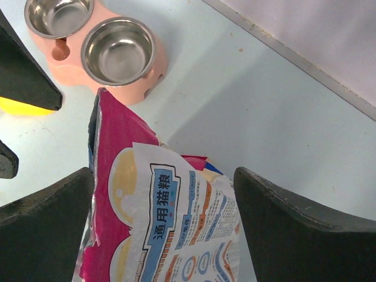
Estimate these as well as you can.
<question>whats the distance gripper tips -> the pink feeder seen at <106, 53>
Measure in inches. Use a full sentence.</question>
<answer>The pink feeder seen at <106, 53> sits 15.5 in from the gripper's fingertips.</answer>
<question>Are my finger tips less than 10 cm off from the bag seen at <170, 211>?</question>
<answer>Yes.</answer>
